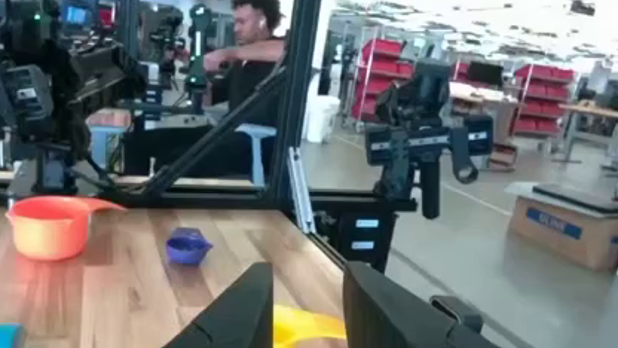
1. How far is the surface at 18,115 located from the surface at 608,247 (centimetres)?
That's roughly 380.3 cm.
2. Determine the distance from the surface at 285,304 to the surface at 581,51. Report lengths in centimetres.
~541.7 cm
3. Looking at this photo, what's the depth of the surface at 18,115 (centimetres)?
Its depth is about 50.0 cm.
4. Between the surface at 550,14 and the surface at 67,194, how far is it (centimetres)?
My estimate is 532.4 cm.
5. what depth is the surface at 268,278 at
Report lengths in centimetres.
The camera is 9.3 cm from the surface at 268,278.
6. From the camera's point of view, which is nearer: the surface at 608,247 or the surface at 67,194?
It's the surface at 67,194.
7. whats closer to the camera the surface at 285,304 or the surface at 550,14
I'd say the surface at 285,304.
